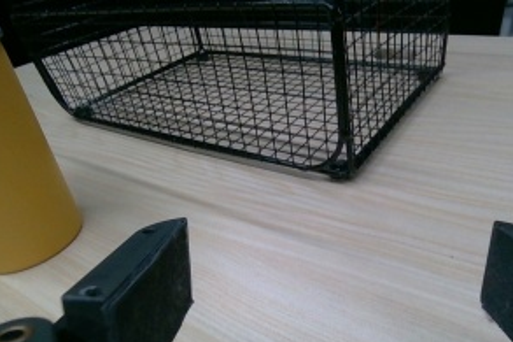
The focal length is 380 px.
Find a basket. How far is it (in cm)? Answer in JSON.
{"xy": [279, 83], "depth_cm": 39.2}
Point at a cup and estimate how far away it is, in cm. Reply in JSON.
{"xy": [4, 214], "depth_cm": 19.2}
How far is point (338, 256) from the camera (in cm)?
19.6
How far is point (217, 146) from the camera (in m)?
0.290
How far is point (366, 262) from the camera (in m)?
0.191
